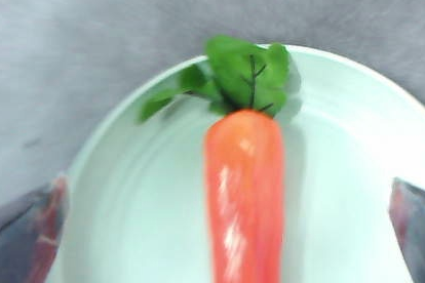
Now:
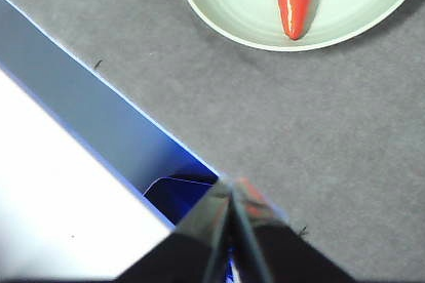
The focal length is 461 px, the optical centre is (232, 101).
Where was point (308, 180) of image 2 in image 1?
out of view
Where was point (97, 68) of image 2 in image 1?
out of view
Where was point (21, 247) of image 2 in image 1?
out of view
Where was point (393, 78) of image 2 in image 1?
out of view
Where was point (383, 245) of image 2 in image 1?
out of view
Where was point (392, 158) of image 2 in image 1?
out of view
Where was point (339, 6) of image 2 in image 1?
out of view
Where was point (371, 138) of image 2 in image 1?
out of view
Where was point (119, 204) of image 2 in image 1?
out of view
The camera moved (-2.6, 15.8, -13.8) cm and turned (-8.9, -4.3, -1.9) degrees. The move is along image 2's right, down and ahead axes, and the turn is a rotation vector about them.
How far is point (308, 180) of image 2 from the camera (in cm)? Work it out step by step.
Match in image 1: out of view, so can't triangulate
Depth by eye ≈ 32.3 cm
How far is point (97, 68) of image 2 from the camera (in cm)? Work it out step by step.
Match in image 1: out of view, so can't triangulate
Depth by eye ≈ 39.1 cm
